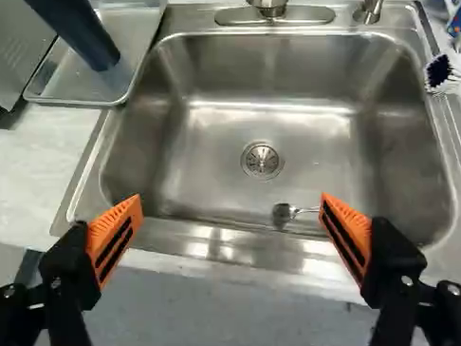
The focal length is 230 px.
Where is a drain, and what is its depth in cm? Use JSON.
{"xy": [261, 162], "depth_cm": 59.4}
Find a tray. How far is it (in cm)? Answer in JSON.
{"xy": [64, 81], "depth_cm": 48.6}
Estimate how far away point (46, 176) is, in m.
0.393
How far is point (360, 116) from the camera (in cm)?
57.4
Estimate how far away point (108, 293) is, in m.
1.066
